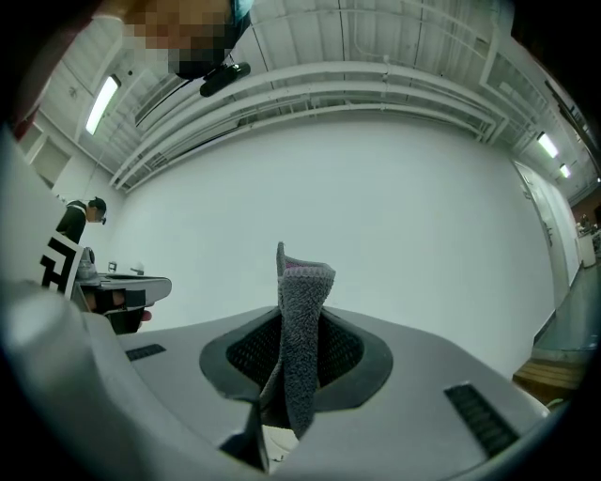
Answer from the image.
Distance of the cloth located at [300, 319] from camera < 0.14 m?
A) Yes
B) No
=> A
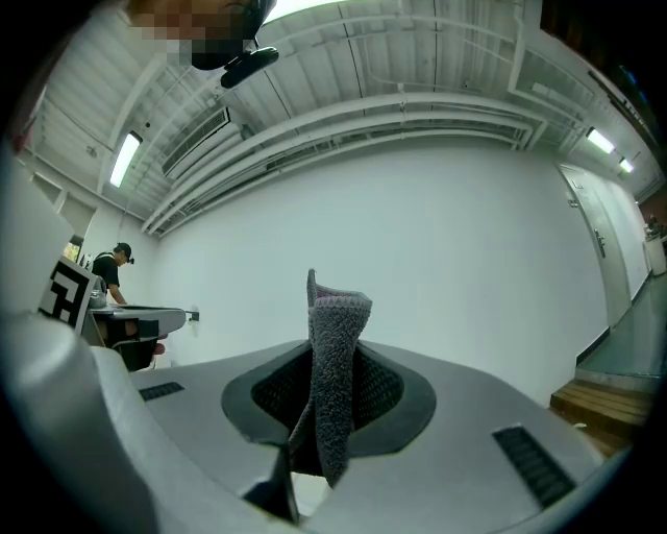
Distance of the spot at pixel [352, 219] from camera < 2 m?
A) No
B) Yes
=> B
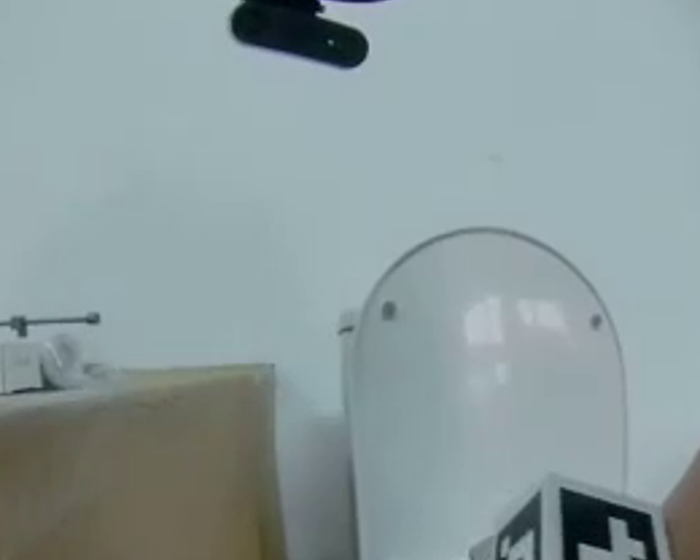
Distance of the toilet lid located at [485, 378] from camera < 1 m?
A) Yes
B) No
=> A
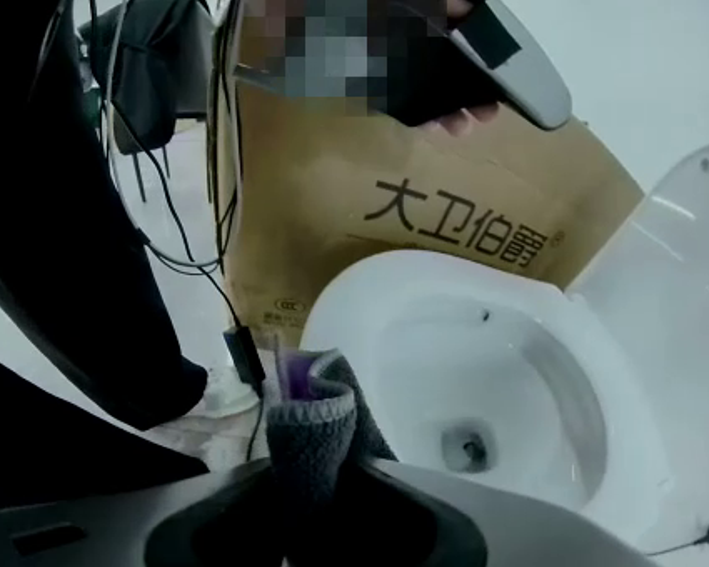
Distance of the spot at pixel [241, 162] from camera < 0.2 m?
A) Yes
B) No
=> B
